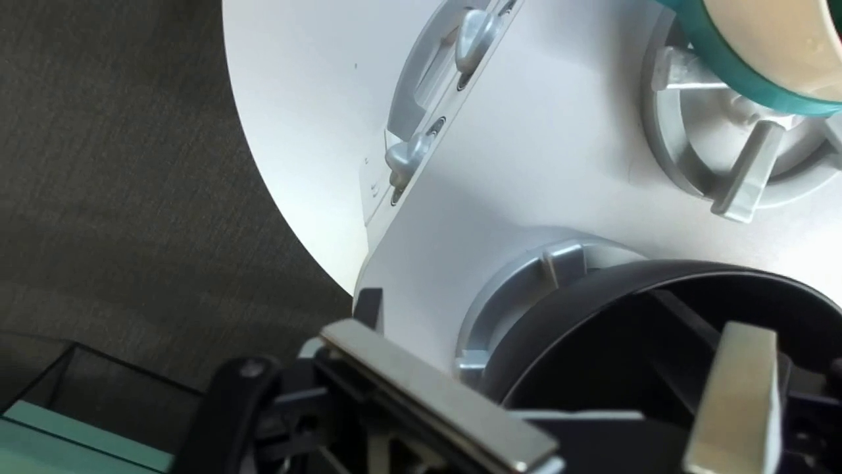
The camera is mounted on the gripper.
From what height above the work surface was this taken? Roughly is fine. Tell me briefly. The lens's height over the work surface is 67cm.
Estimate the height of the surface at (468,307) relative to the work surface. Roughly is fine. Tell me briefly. Relative to the work surface, the height of the surface at (468,307) is 44cm.
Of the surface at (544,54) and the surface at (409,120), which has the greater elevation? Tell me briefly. The one that's higher is the surface at (544,54).
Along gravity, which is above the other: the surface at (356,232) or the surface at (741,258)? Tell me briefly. Of the surface at (356,232) and the surface at (741,258), the surface at (741,258) is higher.
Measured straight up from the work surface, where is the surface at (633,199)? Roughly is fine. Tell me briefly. Measured up from the work surface, the surface at (633,199) is at 43cm.
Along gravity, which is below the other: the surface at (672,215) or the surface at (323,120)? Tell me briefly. Of the surface at (672,215) and the surface at (323,120), the surface at (323,120) is lower.
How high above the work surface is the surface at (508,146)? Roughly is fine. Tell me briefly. Measured up from the work surface, the surface at (508,146) is at 44cm.
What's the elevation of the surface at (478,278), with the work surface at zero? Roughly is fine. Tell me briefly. Measured up from the work surface, the surface at (478,278) is at 44cm.
